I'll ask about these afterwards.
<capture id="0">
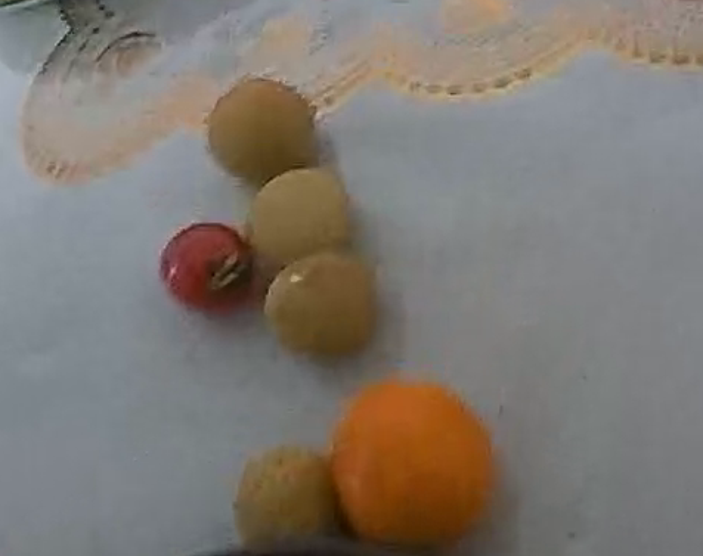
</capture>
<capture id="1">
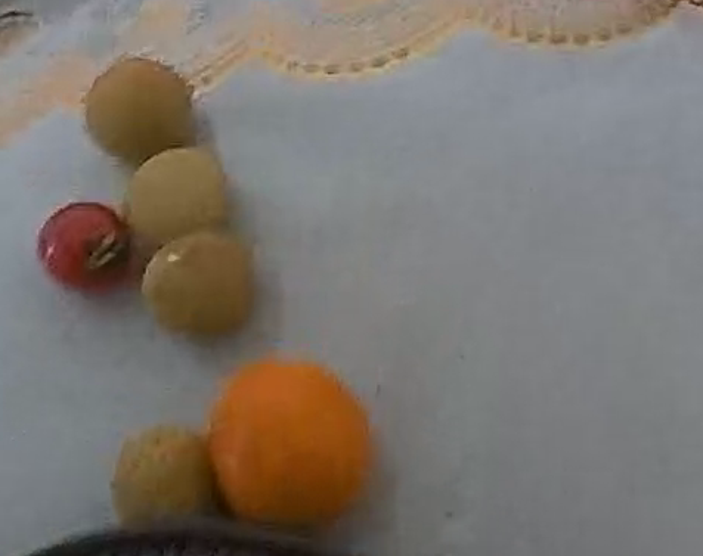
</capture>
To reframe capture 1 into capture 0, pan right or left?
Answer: left
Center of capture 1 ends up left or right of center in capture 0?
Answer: right
